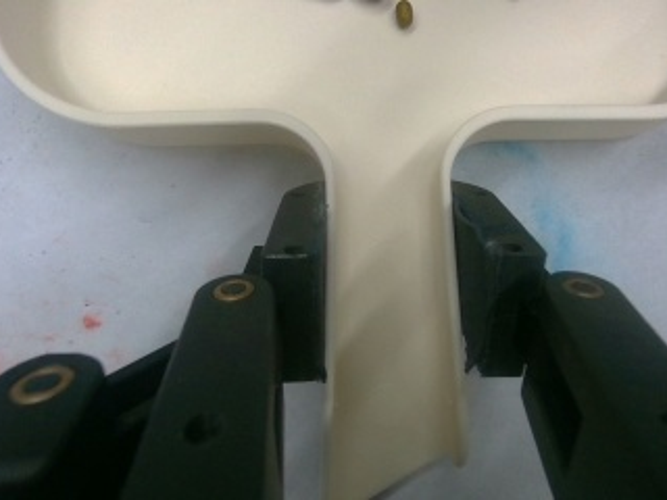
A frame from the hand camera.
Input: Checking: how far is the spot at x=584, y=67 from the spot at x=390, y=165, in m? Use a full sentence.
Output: The Euclidean distance from the spot at x=584, y=67 to the spot at x=390, y=165 measures 0.052m.
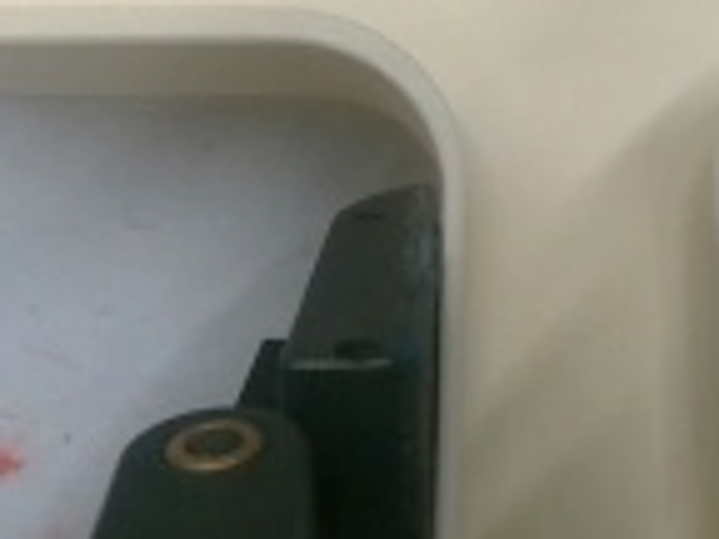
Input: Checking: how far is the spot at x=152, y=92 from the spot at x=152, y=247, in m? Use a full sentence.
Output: The Euclidean distance from the spot at x=152, y=92 to the spot at x=152, y=247 measures 0.020m.
